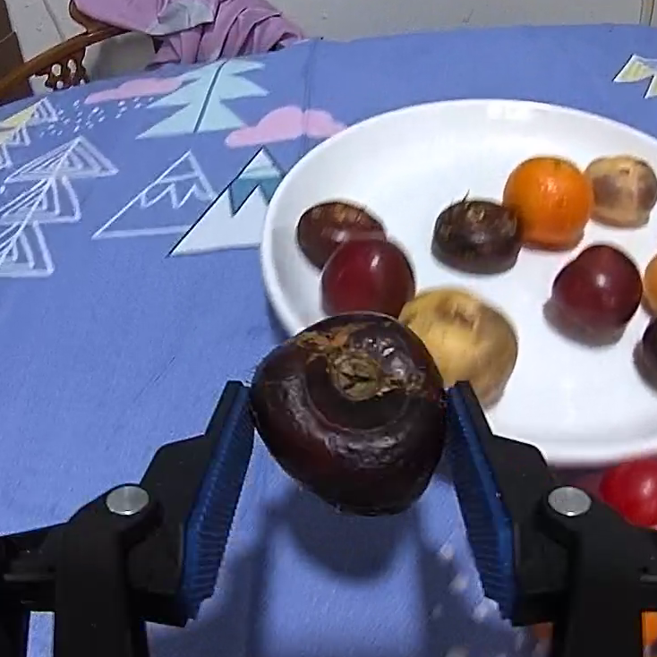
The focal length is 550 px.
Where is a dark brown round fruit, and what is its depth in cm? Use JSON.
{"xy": [346, 400], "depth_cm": 10.9}
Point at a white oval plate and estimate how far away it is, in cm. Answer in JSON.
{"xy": [575, 400], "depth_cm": 20.2}
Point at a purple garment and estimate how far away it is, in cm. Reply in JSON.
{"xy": [192, 4], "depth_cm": 89.8}
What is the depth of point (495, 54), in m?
0.478
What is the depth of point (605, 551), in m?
0.064
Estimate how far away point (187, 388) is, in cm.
22.9
